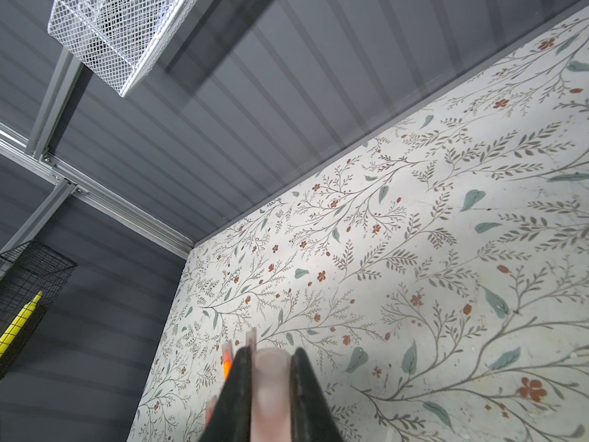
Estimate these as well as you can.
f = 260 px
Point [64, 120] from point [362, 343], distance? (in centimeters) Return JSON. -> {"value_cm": 73.5}
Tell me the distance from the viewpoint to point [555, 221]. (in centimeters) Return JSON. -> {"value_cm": 26.5}
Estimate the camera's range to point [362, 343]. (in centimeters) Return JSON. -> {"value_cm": 31.9}
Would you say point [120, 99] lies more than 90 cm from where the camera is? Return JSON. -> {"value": false}
